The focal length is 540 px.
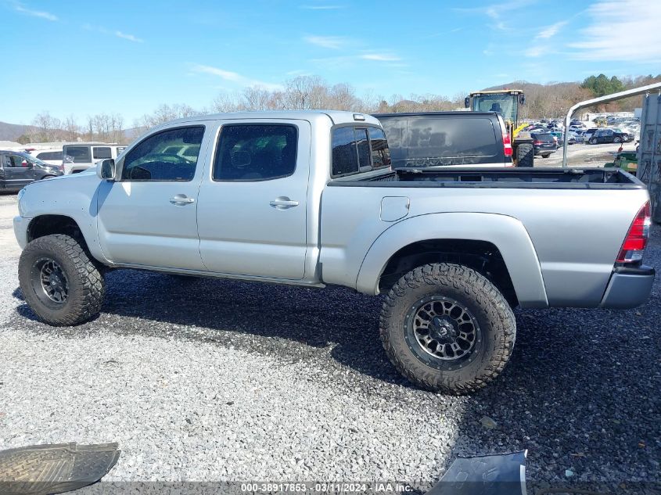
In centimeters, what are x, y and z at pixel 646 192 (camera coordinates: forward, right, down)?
(332, 195, -34)

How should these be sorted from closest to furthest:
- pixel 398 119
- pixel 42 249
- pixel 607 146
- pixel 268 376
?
pixel 268 376 < pixel 42 249 < pixel 398 119 < pixel 607 146

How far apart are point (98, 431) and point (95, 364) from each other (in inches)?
43.1

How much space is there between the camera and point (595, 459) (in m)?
2.95

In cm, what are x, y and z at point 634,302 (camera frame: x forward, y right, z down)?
(342, 193, 35)

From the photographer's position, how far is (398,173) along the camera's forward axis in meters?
5.59

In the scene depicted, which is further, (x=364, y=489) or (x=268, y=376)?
(x=268, y=376)

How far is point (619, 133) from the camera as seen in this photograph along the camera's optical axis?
50.2m

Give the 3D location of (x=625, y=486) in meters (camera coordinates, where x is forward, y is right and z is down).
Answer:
(2.73, 1.49, 1.21)

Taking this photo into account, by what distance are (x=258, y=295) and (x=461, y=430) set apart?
3236 mm

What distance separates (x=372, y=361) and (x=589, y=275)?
1.74 meters

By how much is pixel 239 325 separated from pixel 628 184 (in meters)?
3.45

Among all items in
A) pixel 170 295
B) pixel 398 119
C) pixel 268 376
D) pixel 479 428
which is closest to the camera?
pixel 479 428

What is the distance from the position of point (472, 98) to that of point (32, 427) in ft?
77.7

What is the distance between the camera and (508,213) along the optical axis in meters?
3.49

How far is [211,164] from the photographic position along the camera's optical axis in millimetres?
4504

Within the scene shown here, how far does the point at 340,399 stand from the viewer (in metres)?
3.72

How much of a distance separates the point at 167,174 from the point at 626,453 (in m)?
3.95

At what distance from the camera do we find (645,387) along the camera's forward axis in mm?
3709

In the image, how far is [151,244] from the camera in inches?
187

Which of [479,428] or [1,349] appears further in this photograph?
[1,349]

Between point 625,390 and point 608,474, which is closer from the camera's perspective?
point 608,474

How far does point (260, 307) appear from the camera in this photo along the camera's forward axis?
564 cm
